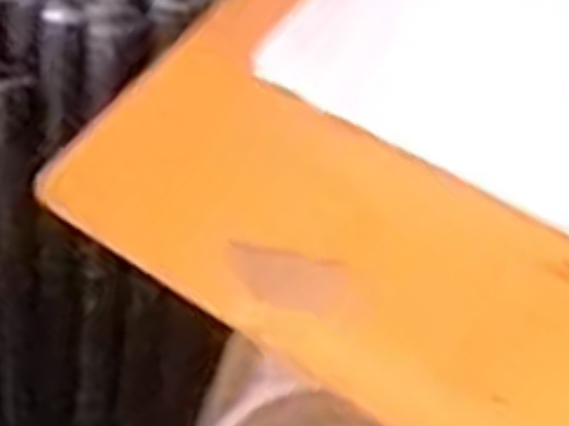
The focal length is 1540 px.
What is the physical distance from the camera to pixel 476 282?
18.06 inches

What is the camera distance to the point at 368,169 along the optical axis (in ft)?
1.588

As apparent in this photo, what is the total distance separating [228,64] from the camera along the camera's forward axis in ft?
1.623

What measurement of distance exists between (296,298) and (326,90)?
0.077m

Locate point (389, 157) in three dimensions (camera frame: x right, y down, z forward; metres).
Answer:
(0.033, -0.017, 0.487)

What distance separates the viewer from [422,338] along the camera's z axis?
445mm

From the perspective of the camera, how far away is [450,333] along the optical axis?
0.447m

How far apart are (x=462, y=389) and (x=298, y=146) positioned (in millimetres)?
98

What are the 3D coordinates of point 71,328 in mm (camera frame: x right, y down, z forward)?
(-112, 60, 820)

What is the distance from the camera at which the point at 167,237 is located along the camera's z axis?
1.500ft

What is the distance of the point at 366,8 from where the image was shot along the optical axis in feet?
1.659

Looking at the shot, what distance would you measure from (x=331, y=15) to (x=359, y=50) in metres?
0.016

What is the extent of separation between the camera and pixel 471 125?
0.494 meters

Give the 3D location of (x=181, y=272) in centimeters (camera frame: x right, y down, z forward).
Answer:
(-3.0, 1.7, 45.4)

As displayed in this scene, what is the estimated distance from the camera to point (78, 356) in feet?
2.722
